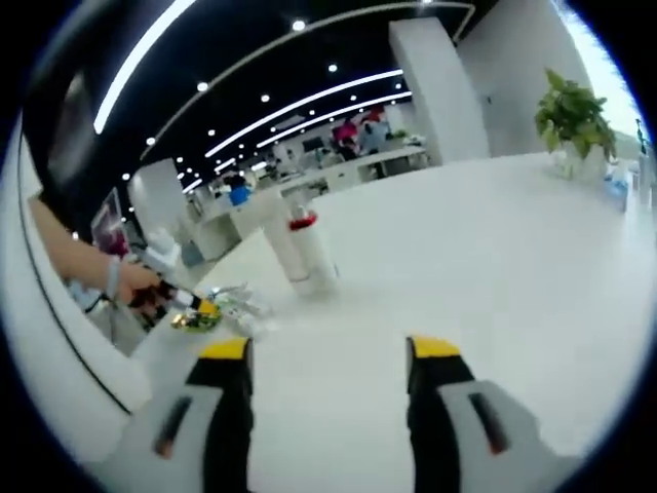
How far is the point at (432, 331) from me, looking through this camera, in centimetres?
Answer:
20.4 cm.
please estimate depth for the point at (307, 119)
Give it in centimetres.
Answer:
517.7 cm.
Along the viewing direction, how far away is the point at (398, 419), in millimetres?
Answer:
130 mm.
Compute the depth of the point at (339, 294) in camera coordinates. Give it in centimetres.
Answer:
33.2 cm.
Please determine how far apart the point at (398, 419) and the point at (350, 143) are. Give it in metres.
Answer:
4.694 m.
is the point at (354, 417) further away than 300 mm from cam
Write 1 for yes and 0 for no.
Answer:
0
